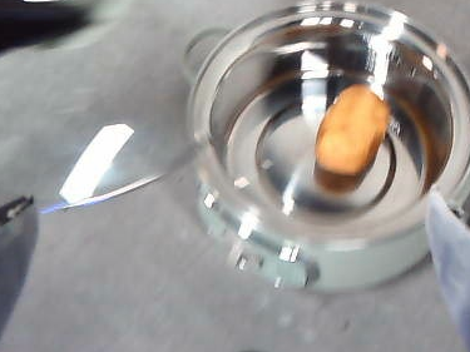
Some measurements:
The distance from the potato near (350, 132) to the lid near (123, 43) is 33.1 centimeters.
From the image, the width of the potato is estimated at 5.5 centimeters.
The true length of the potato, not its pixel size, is 8.3 centimeters.
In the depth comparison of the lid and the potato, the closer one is the potato.
